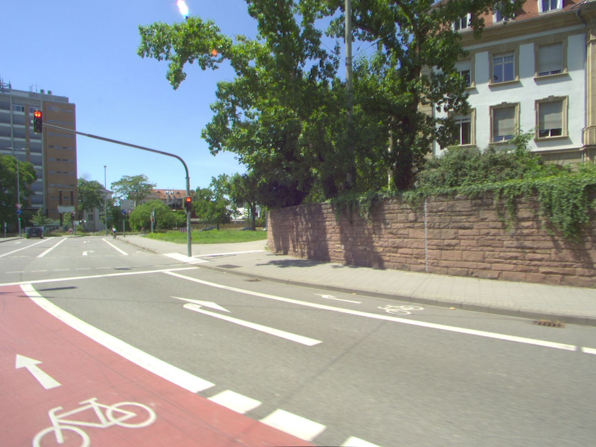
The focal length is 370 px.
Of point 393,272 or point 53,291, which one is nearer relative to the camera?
point 53,291

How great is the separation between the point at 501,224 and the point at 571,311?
329 cm

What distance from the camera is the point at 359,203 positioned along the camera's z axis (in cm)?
1309

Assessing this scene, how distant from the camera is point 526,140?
11005mm

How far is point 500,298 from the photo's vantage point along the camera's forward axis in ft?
24.7

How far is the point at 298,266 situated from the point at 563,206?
8575 mm

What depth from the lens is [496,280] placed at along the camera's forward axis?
9.41 metres

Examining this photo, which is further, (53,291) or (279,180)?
(279,180)

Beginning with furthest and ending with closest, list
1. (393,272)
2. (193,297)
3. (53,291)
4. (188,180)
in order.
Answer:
(188,180), (393,272), (53,291), (193,297)

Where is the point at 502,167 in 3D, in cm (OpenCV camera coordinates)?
(573, -152, 1009)

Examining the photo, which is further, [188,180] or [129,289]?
[188,180]

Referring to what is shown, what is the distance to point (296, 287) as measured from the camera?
10.2m

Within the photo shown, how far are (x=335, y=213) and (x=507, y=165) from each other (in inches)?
247

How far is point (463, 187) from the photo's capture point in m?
10.2

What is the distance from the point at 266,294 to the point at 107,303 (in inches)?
135

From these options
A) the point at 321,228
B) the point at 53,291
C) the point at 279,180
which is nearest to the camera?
the point at 53,291

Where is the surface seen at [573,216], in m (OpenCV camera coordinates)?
(6.31, -0.15, 8.16)

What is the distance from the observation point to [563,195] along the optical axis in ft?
27.2

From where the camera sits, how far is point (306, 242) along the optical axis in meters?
16.5

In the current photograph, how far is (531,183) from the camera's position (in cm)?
879

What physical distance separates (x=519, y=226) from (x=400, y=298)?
3.76 meters

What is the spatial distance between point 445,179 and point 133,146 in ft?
46.7

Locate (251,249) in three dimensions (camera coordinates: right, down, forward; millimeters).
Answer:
(-3027, 1594, 23881)
